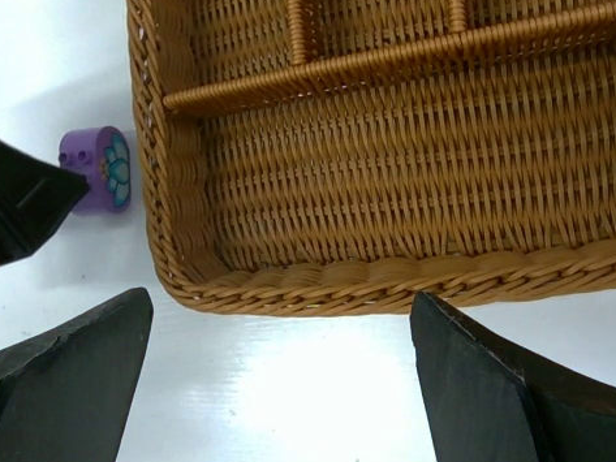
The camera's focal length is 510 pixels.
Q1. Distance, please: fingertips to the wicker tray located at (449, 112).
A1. 8.0 inches

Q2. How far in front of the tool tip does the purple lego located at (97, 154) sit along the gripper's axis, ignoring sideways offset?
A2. 7.2 inches

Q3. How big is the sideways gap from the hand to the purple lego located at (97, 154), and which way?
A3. Left 5.2 inches

